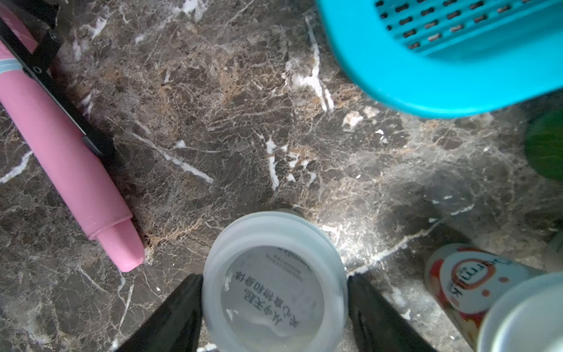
What planar move lines the claw up with the pink slim bottle, no forward motion? I need it in cm.
=> left by 15.7 / up by 1.9
Please estimate how far the pink slim bottle lies ahead of the gripper tips along its pointing axis. I need it in cm. Leave out the unit.
=> 7.5
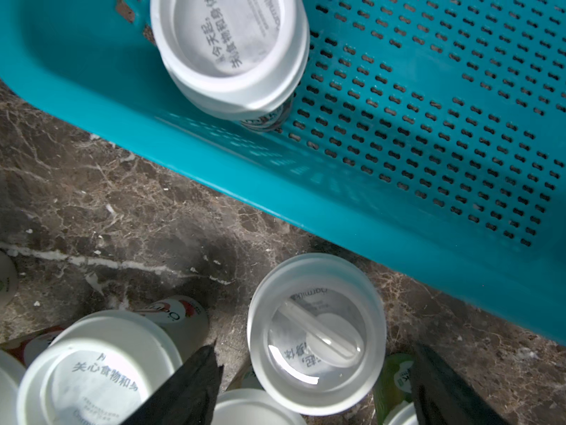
What planar move lines the claw up with the basket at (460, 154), no forward motion? I need it in cm.
=> right by 11.3 / up by 4.7
Please estimate how far the basket lies ahead of the gripper tips along its pointing axis. I need it in cm. Leave out the unit.
=> 12.4
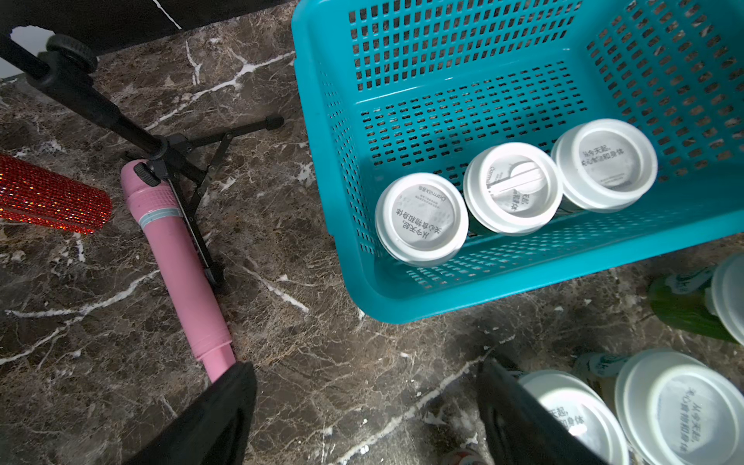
What planar move lines the claw up with the basket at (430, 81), no forward motion? I need it in cm.
=> right by 7.8 / up by 9.2
Please estimate how far the yogurt cup at (422, 210) lies ahead of the gripper tips along its pointing axis. I need it in cm. Leave out the unit.
=> 12.9
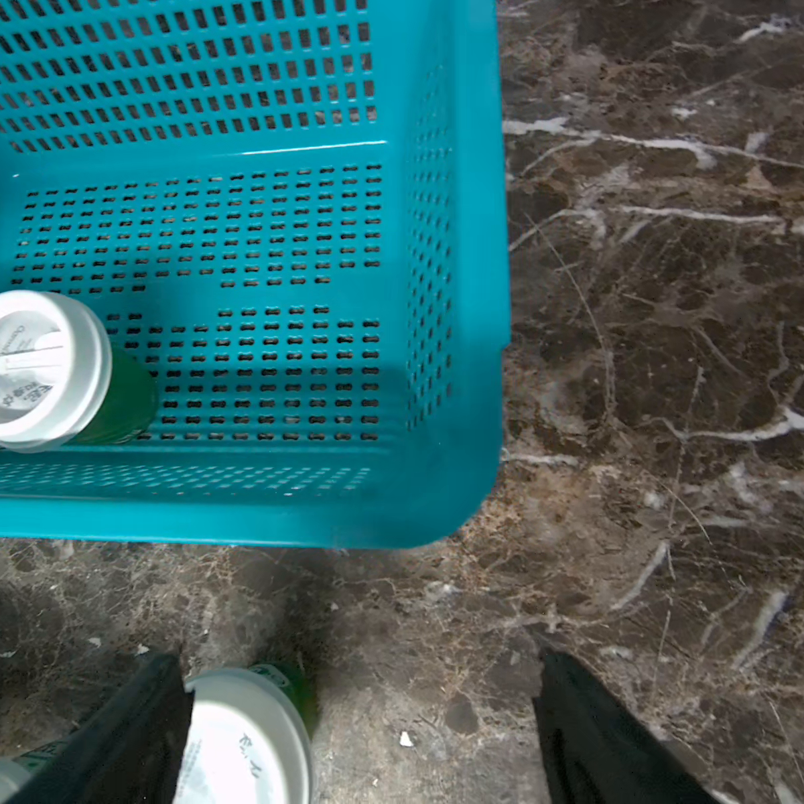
What planar move lines the claw up with the basket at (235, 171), no forward motion? I need it in cm.
=> left by 8.3 / up by 8.8
Please estimate how far the basket lies ahead of the gripper tips along its pointing axis. I need it in cm. Leave out the unit.
=> 27.2
